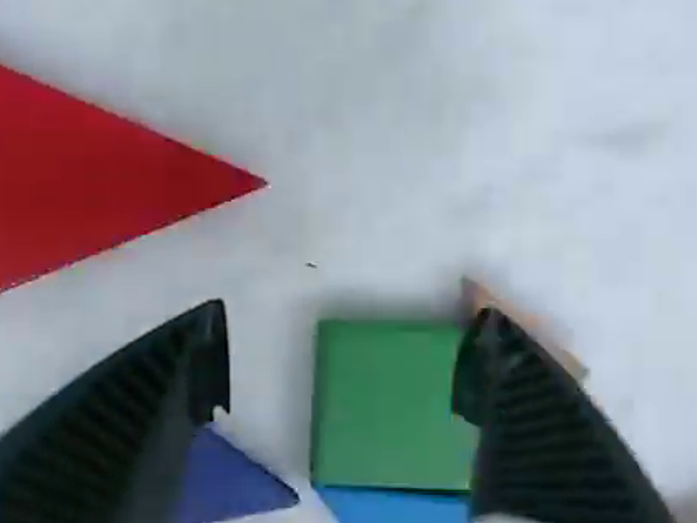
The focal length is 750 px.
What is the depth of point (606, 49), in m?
0.177
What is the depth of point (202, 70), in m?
0.167
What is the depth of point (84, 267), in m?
0.168
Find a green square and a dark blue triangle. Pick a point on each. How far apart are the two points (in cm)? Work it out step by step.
Green square: pixel (381, 398), depth: about 17.3 cm
Dark blue triangle: pixel (232, 483), depth: about 17.4 cm
Difference across the image: about 4.0 cm
Depth difference = 17.4 - 17.3 = 0.1 cm
Distance = sqrt(difference across the image^2 + depth difference^2) = sqrt(4.0^2 + 0.1^2) = 4.0 cm
